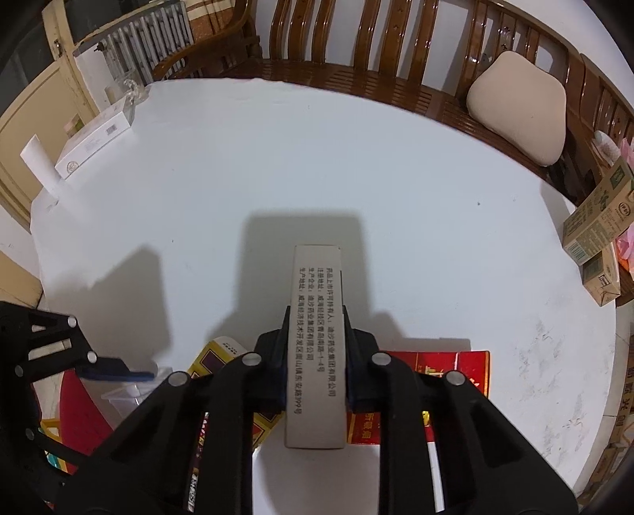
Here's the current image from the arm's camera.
Please report the distance between the lens and point (253, 277). Use centimeters.

From the lens, point (253, 277) is about 16.7 centimetres away.

How far is point (254, 185) from where the picture was taken (centimeters)?

Point (254, 185) is at a depth of 20.8 centimetres.

I want to know how far point (218, 312) is from point (224, 103). Use centimeters.

Point (224, 103) lies at a distance from point (218, 312) of about 30.5 centimetres.

in the picture how much farther away point (312, 211) is than point (322, 371)
Use centimeters.

Point (312, 211) sits deeper in the scene than point (322, 371), by 11.8 centimetres.

Find the real distance, not the image one, between point (395, 99) and point (322, 371). Use centimeters.

Point (395, 99) and point (322, 371) sit about 92.9 centimetres from each other.

Determine the additional camera distance of point (224, 103) over point (218, 312). Use centimeters.

The offset in depth of point (224, 103) relative to point (218, 312) is 13.7 centimetres.

